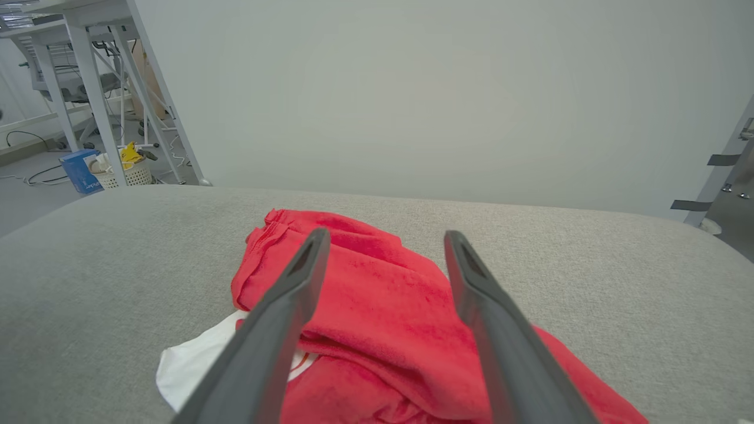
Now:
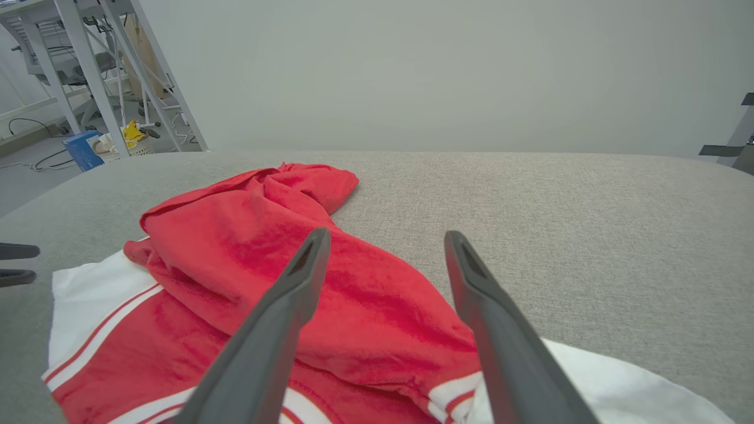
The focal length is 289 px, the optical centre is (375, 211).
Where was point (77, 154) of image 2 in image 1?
[72, 172]
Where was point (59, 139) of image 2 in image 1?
[56, 154]
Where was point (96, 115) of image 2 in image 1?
[95, 133]
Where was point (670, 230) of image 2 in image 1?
[628, 295]
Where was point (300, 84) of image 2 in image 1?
[297, 124]
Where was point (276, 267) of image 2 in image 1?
hidden
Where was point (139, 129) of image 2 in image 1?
[137, 151]
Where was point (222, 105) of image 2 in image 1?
[220, 138]
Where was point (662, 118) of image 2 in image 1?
[634, 174]
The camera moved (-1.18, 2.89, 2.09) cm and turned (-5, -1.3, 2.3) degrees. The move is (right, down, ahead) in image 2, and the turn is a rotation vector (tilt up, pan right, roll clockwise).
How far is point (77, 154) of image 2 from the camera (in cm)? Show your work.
Match in image 1: (72, 172)
Lens distortion: too large to triangulate
Depth by eye ≈ 141.8 cm
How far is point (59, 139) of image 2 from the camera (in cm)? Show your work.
Match in image 1: (56, 154)
Lens distortion: too large to triangulate
Depth by eye ≈ 217.3 cm
